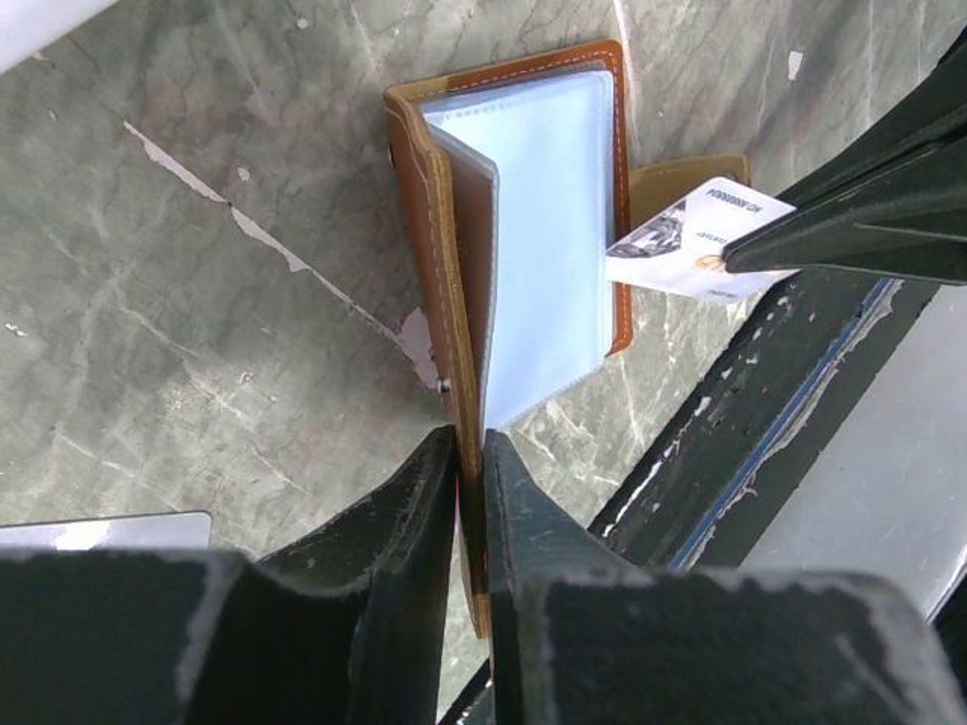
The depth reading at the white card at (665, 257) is 205 mm.
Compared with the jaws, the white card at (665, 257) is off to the right.
